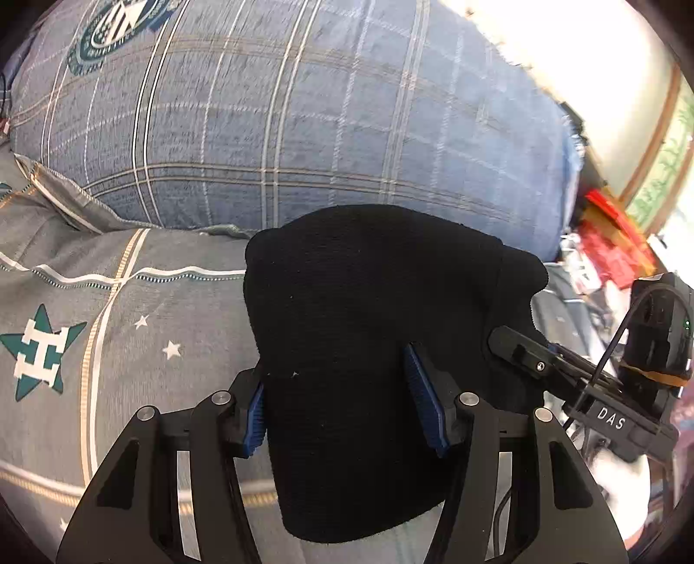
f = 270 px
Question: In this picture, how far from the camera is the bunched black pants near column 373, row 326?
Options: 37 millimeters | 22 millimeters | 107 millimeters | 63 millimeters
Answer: 107 millimeters

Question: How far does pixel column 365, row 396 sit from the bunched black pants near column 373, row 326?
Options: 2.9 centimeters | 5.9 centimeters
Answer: 2.9 centimeters

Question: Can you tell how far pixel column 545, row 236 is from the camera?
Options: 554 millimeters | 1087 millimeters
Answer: 554 millimeters

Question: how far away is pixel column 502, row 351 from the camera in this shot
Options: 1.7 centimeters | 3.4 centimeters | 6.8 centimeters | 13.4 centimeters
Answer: 13.4 centimeters

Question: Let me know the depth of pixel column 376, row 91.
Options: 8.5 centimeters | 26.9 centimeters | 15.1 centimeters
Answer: 26.9 centimeters

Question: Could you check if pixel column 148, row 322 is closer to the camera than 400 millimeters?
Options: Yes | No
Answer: Yes

